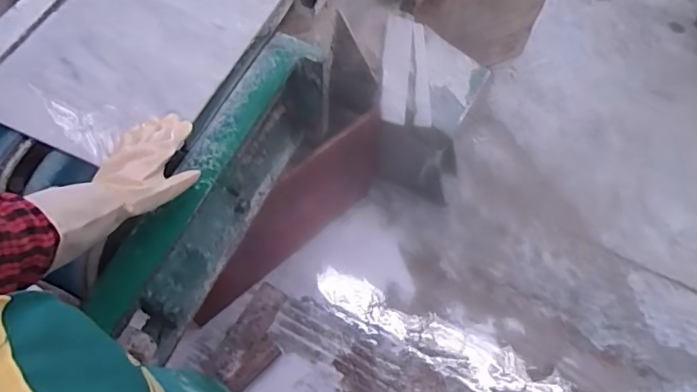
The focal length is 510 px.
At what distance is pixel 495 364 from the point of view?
4.371 ft

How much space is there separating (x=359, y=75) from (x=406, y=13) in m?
0.267

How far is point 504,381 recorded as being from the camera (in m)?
1.312

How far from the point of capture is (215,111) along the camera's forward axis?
770mm

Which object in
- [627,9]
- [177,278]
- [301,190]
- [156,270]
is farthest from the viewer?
[627,9]

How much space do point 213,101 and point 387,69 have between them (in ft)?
1.996

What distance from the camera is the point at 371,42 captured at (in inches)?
49.46

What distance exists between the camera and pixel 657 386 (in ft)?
4.359

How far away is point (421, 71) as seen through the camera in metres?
1.292

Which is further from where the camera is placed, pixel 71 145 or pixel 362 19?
pixel 362 19

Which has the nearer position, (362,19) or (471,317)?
(362,19)

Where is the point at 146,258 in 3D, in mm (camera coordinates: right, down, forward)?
(-269, 83, 678)

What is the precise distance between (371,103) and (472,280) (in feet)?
1.878

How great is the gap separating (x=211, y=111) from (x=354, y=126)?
1.442ft

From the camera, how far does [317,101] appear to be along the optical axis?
0.916 meters

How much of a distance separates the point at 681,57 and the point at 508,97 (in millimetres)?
681

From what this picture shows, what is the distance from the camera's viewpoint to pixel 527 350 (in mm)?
1371

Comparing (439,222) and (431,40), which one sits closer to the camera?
(431,40)

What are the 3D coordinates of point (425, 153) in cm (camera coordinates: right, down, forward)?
(19.7, -11.0, 130.8)

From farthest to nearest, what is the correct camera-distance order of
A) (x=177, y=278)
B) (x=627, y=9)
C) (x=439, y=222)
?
1. (x=627, y=9)
2. (x=439, y=222)
3. (x=177, y=278)

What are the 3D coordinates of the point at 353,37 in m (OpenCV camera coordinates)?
(0.012, -0.371, 1.187)

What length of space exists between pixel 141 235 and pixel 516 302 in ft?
3.514

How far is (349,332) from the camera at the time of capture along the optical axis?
1341 mm
